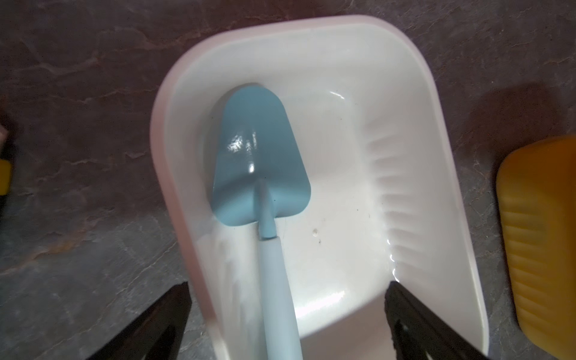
[INFO] depth reading for the blue shovel: 13.9 centimeters
[INFO] pre-approach TCP alignment for the blue shovel: left 1.7 centimeters / up 1.8 centimeters
